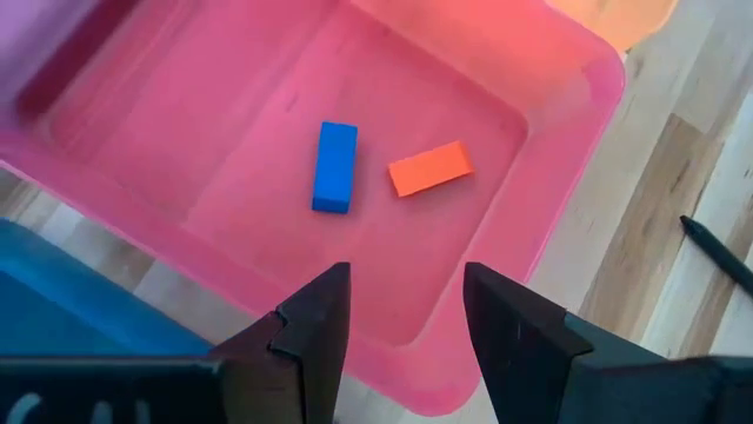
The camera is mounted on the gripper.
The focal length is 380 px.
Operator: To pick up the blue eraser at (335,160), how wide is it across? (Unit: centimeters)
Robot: Approximately 2.0 centimeters.
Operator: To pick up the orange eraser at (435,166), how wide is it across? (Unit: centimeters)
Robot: Approximately 2.0 centimeters.
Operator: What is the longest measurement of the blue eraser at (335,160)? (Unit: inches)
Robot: Approximately 1.9 inches.
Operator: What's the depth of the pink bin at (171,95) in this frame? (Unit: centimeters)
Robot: Approximately 21.2 centimeters.
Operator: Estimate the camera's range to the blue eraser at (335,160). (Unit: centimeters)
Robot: Approximately 21.0 centimeters.
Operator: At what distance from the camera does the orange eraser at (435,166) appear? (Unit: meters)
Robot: Approximately 0.217 meters.
